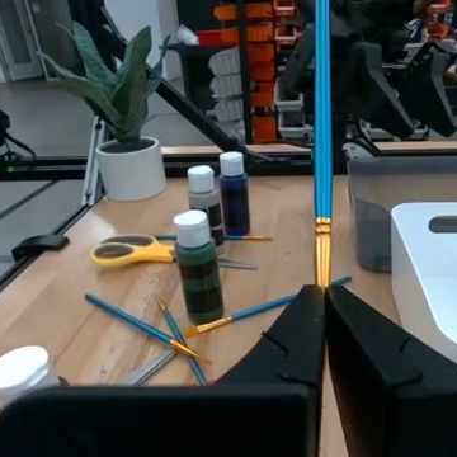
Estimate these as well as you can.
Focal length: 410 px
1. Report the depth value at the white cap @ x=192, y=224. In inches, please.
About 12.7 inches.
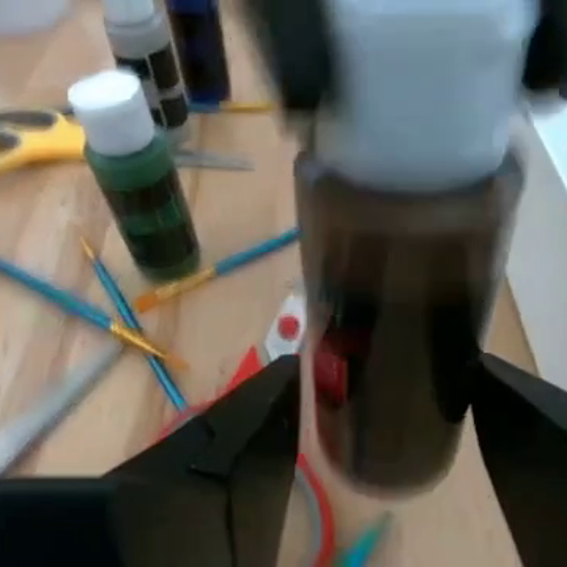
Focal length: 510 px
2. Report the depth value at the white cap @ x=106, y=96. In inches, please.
About 7.2 inches.
